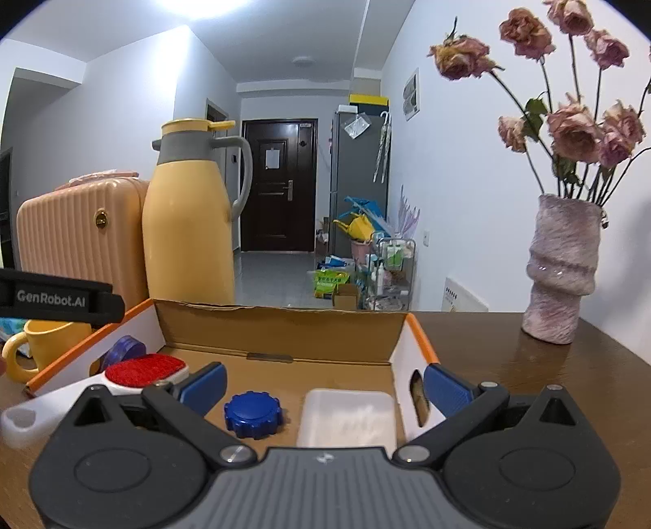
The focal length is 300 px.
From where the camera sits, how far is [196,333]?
0.367m

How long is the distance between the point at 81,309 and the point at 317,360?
0.948 ft

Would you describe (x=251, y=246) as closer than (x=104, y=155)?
No

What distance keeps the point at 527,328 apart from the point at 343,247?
2.622 metres

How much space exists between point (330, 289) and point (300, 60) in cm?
297.6

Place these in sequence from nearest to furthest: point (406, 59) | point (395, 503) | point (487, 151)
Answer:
point (395, 503) → point (487, 151) → point (406, 59)

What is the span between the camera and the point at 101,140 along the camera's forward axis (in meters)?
2.105

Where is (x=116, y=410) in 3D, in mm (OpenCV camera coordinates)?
(-57, 32, 63)

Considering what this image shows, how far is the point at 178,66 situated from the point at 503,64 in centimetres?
269.8

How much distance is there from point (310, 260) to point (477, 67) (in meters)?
4.074

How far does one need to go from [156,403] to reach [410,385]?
0.248m

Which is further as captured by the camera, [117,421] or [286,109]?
[286,109]

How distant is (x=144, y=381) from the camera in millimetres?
205

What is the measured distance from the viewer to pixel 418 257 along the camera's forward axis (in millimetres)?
1913

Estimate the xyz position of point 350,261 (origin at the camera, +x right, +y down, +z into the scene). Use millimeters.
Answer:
(221, -306, 2872)

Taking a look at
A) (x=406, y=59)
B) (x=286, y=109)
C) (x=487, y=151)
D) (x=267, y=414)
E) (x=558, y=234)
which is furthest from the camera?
(x=286, y=109)

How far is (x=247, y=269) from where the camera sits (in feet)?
12.595

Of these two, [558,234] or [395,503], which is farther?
[558,234]

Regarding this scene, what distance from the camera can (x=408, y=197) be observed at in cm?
213.0

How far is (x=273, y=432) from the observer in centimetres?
24.6

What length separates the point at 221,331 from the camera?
363 millimetres

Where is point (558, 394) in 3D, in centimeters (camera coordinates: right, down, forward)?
(7.2, 3.1, 7.0)

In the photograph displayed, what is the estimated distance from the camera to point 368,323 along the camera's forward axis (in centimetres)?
34.7
